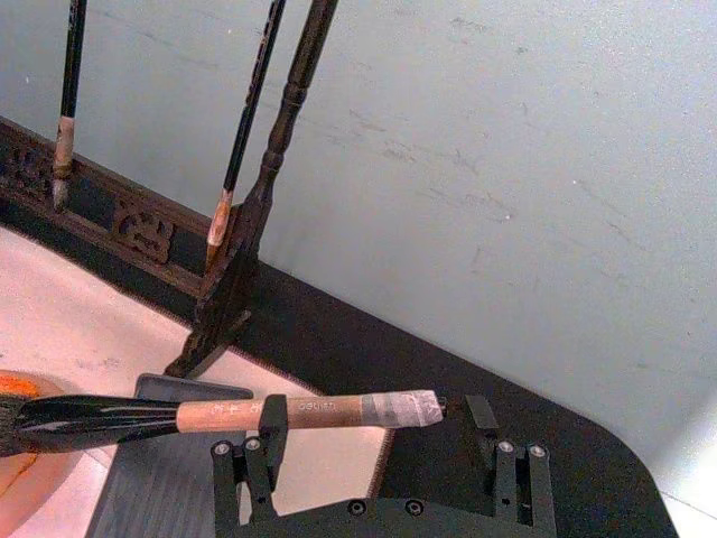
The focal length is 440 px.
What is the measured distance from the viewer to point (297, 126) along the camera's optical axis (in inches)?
17.15

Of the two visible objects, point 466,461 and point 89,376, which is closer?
point 89,376

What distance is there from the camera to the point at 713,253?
14.65 inches

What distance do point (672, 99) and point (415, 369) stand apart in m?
0.31

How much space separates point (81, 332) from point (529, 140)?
0.39 meters

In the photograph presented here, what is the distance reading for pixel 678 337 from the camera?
15.89 inches

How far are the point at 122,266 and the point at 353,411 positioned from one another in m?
0.29

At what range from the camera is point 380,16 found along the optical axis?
0.38 m

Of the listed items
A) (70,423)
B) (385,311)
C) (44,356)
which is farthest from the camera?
(385,311)

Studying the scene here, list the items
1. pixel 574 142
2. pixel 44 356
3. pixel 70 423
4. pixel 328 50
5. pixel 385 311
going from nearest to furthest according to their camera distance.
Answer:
pixel 70 423 < pixel 44 356 < pixel 574 142 < pixel 328 50 < pixel 385 311

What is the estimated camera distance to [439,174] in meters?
0.41

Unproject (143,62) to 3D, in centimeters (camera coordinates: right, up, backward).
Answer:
(-22.1, 21.7, -45.7)

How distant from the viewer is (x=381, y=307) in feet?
1.57

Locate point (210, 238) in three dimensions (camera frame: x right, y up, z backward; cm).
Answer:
(-9.2, 2.0, -27.9)

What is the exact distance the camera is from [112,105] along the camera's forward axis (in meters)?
0.48

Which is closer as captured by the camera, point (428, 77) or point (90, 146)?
point (428, 77)

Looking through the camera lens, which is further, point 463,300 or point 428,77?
point 463,300

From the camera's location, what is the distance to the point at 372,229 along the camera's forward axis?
1.482 ft

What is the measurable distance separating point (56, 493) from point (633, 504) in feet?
1.34

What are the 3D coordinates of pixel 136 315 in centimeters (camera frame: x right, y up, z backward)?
(-17.1, -3.6, -34.3)

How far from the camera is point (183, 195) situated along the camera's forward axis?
0.50m

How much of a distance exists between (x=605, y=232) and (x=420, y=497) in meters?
0.28

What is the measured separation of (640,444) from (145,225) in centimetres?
50.6
